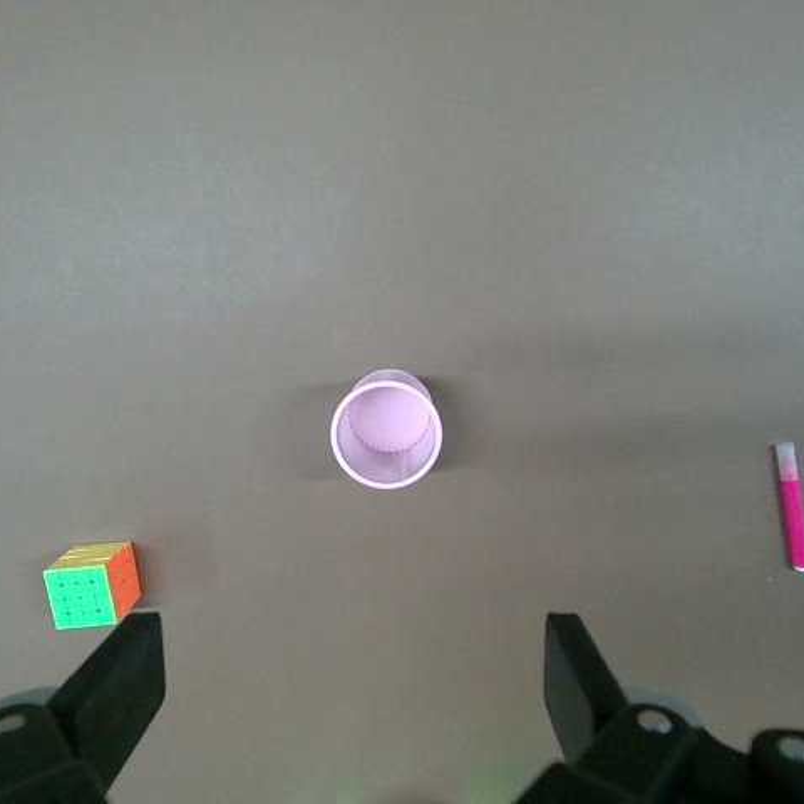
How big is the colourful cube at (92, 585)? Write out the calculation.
Real span ≈ 7.8 cm
Edge pixels: (87, 545), (97, 625)
Apparent span = √((97 − 87)² + (625 − 545)²) = 81 px
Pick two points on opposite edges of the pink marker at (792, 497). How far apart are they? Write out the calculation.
Real span ≈ 13.3 cm
Edge pixels: (785, 442), (802, 572)
Apparent span = √((802 − 785)² + (572 − 442)²) = 131 px
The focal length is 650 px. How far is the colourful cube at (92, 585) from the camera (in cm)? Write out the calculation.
Distance from the camera = focal length × real span / apparent span = 650 × 7.8 / 81 = 62.6 cm
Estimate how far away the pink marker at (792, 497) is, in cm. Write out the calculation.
Distance from the camera = focal length × real span / apparent span = 650 × 13.3 / 131 = 66.0 cm
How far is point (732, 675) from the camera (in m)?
0.670
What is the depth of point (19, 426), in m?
0.632
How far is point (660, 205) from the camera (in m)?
0.584
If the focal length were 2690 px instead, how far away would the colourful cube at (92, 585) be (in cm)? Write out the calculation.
Distance from the camera = focal length × real span / apparent span = 2690 × 7.8 / 81 = 259.0 cm
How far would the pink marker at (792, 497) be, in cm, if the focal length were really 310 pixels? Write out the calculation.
Distance from the camera = focal length × real span / apparent span = 310 × 13.3 / 131 = 31.5 cm
